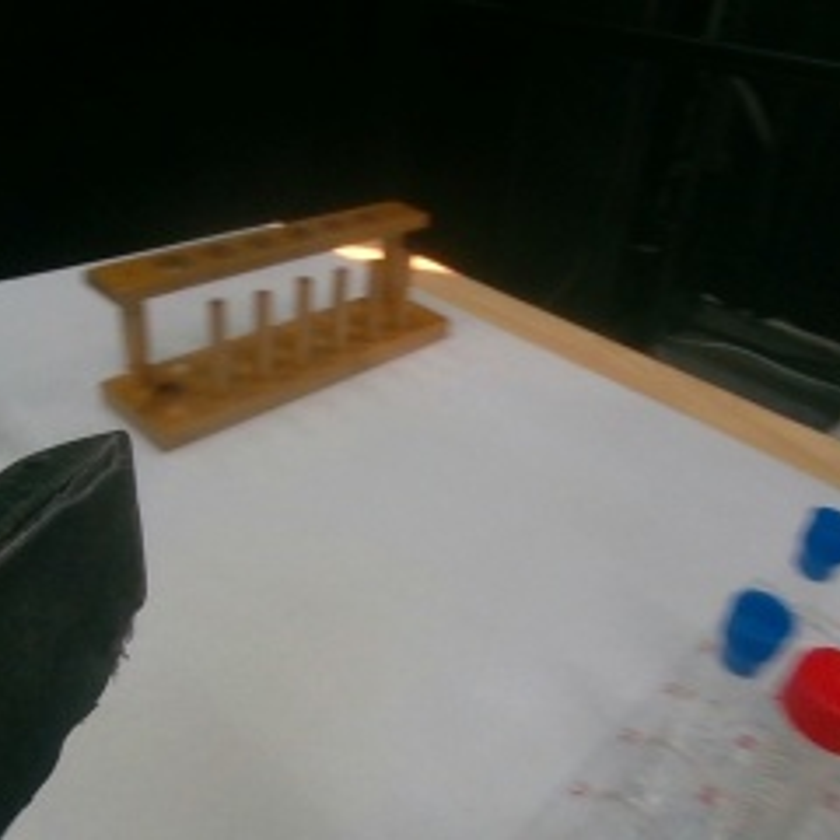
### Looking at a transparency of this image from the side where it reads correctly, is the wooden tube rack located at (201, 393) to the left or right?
left

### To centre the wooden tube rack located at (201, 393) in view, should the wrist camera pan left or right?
left

